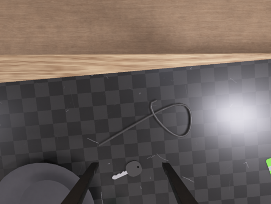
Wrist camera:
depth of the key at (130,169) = 26.9 cm
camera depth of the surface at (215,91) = 26.7 cm
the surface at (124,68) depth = 26.2 cm
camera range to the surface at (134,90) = 26.4 cm
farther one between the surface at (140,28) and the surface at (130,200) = The surface at (140,28)
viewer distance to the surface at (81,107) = 26.4 cm
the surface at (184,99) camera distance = 26.7 cm
